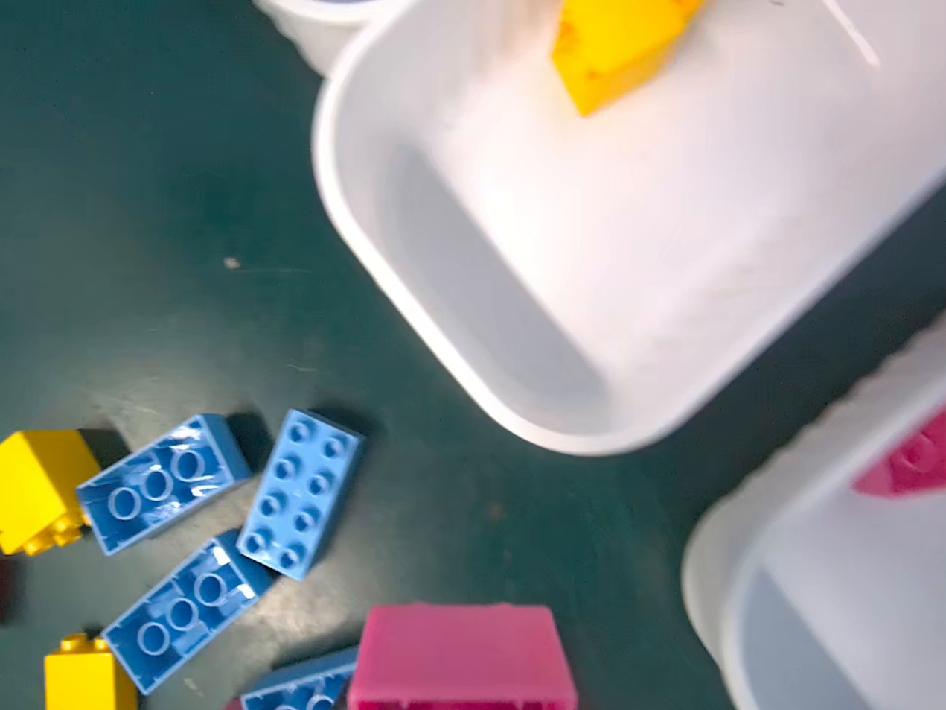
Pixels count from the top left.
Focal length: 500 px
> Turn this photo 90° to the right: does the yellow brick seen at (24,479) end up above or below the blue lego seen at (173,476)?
above
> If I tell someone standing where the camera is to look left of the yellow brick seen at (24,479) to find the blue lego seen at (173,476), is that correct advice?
no
